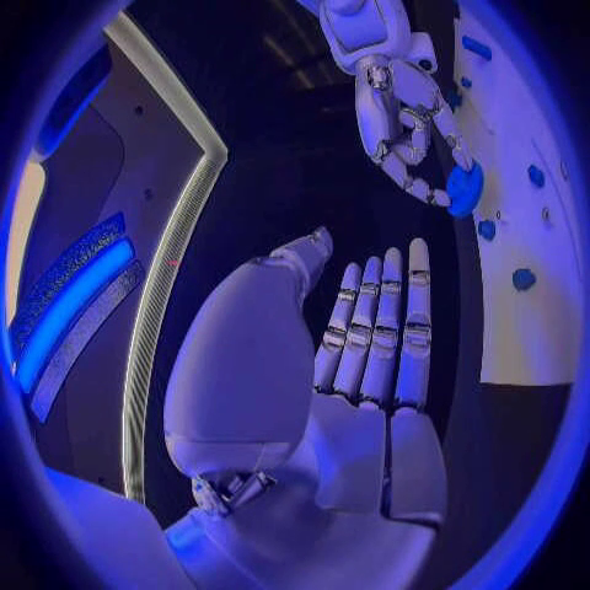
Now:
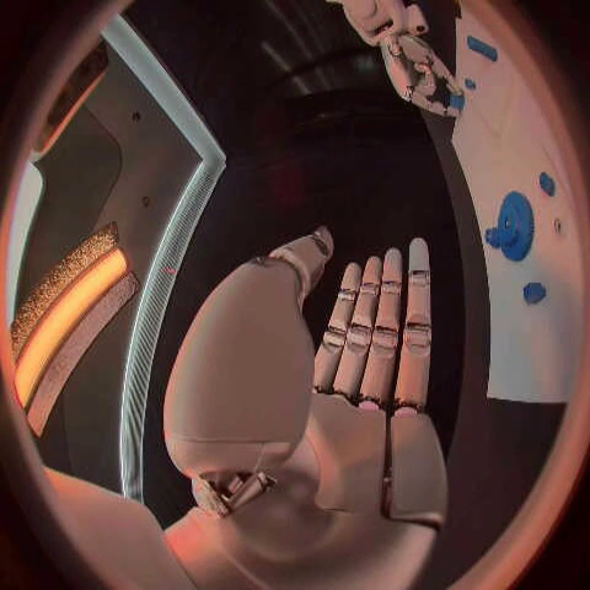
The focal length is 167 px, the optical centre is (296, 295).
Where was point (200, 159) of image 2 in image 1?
[203, 152]
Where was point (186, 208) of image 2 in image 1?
[188, 201]
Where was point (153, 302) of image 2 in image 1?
[155, 294]
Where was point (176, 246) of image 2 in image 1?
[178, 238]
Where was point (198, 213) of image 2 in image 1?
[200, 206]
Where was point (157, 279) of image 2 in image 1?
[160, 271]
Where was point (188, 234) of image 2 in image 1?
[190, 226]
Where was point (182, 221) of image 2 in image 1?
[184, 214]
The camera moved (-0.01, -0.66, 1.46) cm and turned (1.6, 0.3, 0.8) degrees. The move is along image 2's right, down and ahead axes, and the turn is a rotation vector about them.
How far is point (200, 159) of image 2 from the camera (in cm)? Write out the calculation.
Same point in image 1: (203, 152)
Lens distortion: too large to triangulate
Depth ≈ 126.3 cm
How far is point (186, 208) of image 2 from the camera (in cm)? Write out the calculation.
Same point in image 1: (188, 201)
Lens distortion: too large to triangulate
Depth ≈ 116.3 cm
